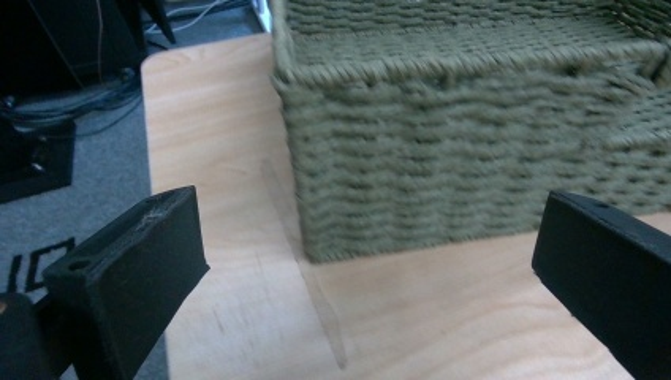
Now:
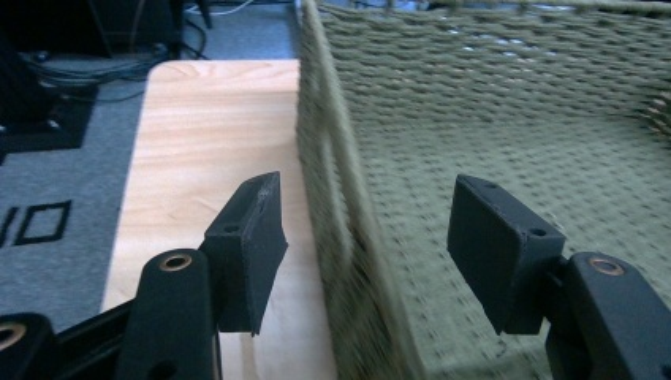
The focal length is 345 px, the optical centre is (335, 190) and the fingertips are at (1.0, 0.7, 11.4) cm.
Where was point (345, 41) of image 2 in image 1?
out of view
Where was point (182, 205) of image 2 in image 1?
[210, 173]
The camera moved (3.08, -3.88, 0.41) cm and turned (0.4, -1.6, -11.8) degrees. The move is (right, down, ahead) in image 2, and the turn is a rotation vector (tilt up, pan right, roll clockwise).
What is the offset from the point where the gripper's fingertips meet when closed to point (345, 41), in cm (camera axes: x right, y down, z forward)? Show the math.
Same point in image 1: out of view, so can't triangulate
Depth by eye ~ 25.6 cm
Right of the camera = (x - centre x) * depth / focal length = (345 - 335) * 25.6 / 345 = 0.7 cm
Down from the camera = (y - centre y) * depth / focal length = (41 - 190) * 25.6 / 345 = -11.1 cm
From the fingertips = (right, down, depth) - fingertips = (0.7, -11.1, 25.6) - (1.0, 0.7, 11.4) = (-0.3, -11.8, 14.2) cm
Would closing now pinch that exact spot? no
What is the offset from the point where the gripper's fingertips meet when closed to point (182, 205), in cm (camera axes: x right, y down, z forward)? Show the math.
Same point in image 1: (210, 173)
Lens distortion: small
Corrected for the turn = (210, 173) rotated by (-0.4, 1.6, 11.8) degrees = (227, 152)
Disparity in y = 152 - 205 = -53 px
Pixels from centre = 152 - 190 = -38 px
Depth = (focal length * move down - pixels from centre * move ahead) / disparity = (345 * (-3.88) - (-38) * 0.41) / (-53) = (-1338.6 - (-15.58)) / (-53) = -1323.02 / (-53) = 25.0 cm
Right of the camera = (x - centre x) * depth / focal length = (182 - 335) * 25.0 / 345 = -11.1 cm
Down from the camera = (y - centre y) * depth / focal length = (205 - 190) * 25.0 / 345 = 1.1 cm
From the fingertips = (right, down, depth) - fingertips = (-11.1, 1.1, 25.0) - (1.0, 0.7, 11.4) = (-12.1, 0.4, 13.6) cm
Would closing now pinch that exact spot? no
